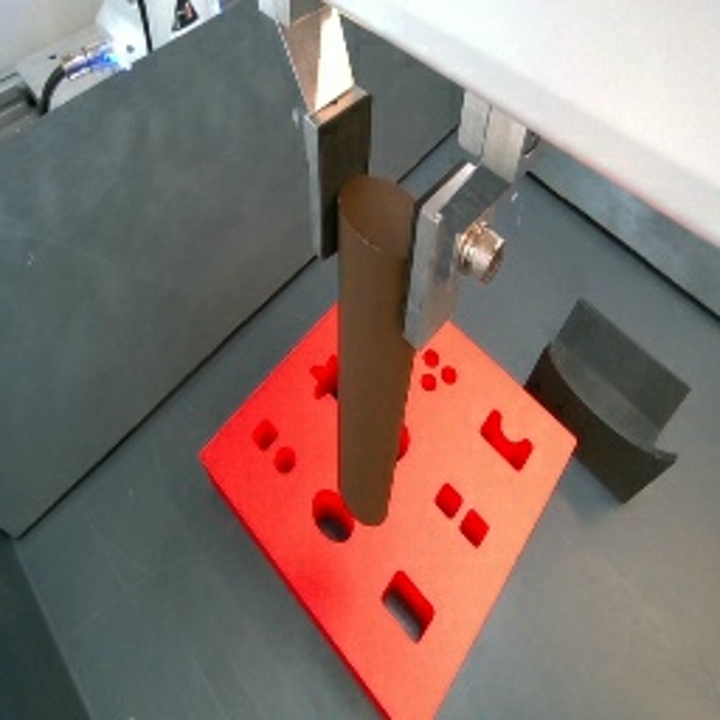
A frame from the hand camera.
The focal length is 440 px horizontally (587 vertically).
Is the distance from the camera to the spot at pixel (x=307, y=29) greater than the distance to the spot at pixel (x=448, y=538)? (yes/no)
No.

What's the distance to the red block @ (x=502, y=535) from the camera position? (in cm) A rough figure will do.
Approx. 34 centimeters.

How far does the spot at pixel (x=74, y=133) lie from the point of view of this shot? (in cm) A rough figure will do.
Approx. 37 centimeters.

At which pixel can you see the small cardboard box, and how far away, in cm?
I don't see any small cardboard box in this image.

